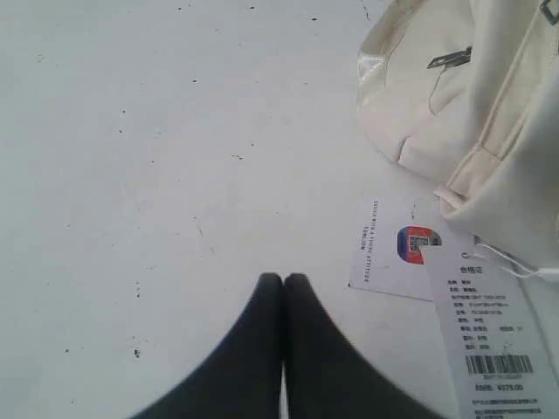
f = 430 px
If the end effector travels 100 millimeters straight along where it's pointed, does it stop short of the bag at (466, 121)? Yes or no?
no
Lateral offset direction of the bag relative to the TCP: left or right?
right
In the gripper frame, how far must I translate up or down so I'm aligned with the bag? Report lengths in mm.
up 33 millimeters
